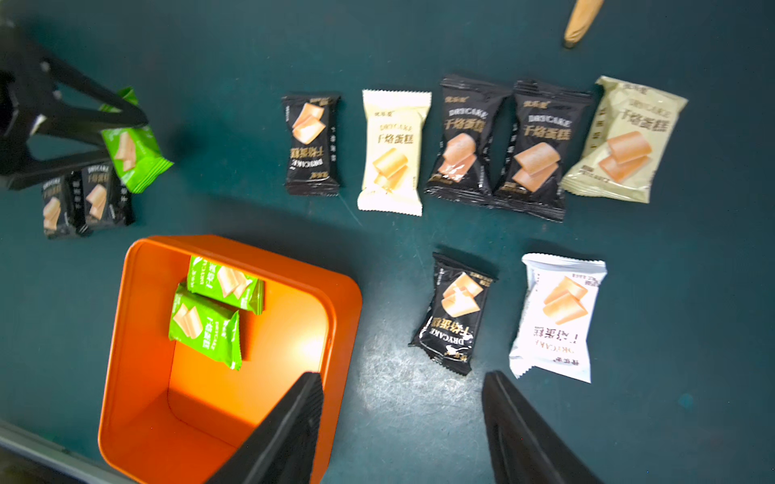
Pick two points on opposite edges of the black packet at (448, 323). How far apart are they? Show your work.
Physical size ≈ 7.6 cm
Edges: (437, 362), (465, 265)
Size in pixels = √((465 - 437)² + (362 - 265)²) = 101 px
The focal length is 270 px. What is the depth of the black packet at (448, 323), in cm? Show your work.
Distance from the camera = focal length × physical size / size in pixels = 270 × 7.6 / 101 = 20.3 cm
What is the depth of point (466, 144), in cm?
20.1
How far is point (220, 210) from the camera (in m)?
0.28
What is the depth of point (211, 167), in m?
0.28
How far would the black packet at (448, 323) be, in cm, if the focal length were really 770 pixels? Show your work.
Distance from the camera = focal length × physical size / size in pixels = 770 × 7.6 / 101 = 57.9 cm
